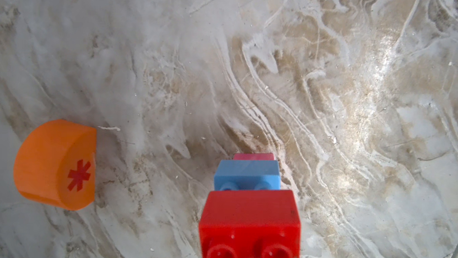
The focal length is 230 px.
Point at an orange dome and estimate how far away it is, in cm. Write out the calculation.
Pixel: (54, 165)
Endpoints: (53, 205), (56, 120)
Size in the image = √((56 − 53)² + (205 − 120)²) = 85 px
Actual size ≈ 6.0 cm
Distance = focal length × actual size ÷ size in the image = 230 × 6.0 ÷ 85 = 16.2 cm
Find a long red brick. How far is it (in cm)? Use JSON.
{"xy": [249, 223], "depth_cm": 7.0}
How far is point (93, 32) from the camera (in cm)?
16.7
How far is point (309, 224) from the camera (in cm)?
20.0
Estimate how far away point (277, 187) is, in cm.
10.6
